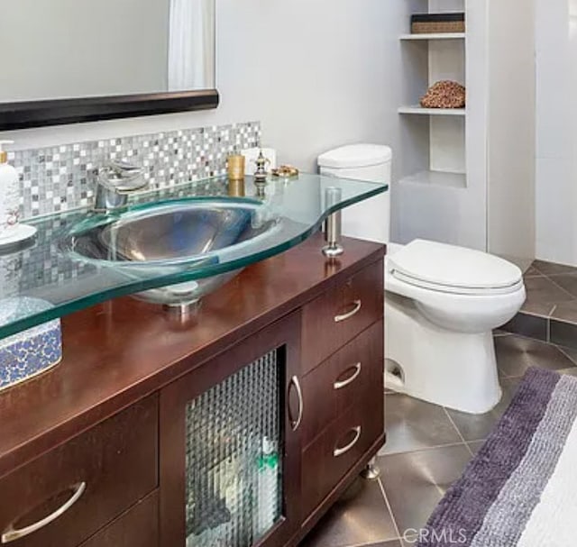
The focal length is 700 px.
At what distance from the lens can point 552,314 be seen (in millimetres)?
2973

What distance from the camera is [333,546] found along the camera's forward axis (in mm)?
1742

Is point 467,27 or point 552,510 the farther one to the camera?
point 467,27

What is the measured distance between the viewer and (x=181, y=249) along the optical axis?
5.25 ft

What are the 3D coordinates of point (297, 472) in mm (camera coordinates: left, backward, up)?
(-21, -1571, -446)

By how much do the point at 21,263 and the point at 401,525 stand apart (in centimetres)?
117

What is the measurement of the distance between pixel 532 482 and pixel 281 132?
132 centimetres

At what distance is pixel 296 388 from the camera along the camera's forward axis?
4.99ft

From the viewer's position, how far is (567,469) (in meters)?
2.02

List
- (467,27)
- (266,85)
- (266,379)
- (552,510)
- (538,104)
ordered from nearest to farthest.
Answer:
(266,379), (552,510), (266,85), (467,27), (538,104)

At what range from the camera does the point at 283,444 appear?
152cm

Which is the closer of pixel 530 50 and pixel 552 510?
pixel 552 510

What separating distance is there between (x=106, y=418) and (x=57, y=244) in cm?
45

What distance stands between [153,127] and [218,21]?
402 mm

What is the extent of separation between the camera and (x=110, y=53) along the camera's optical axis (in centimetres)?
168

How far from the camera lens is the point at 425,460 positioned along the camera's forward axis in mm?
2117

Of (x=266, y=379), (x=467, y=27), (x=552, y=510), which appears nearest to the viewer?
(x=266, y=379)

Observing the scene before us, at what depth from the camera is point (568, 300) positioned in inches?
124

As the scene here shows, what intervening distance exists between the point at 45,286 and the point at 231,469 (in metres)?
0.57

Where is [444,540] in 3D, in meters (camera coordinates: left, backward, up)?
(-0.38, -1.74, -0.66)

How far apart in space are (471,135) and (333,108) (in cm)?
74

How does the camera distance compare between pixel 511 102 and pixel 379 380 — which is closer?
pixel 379 380

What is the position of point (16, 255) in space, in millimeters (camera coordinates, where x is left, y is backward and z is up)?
(500, -1292, 33)
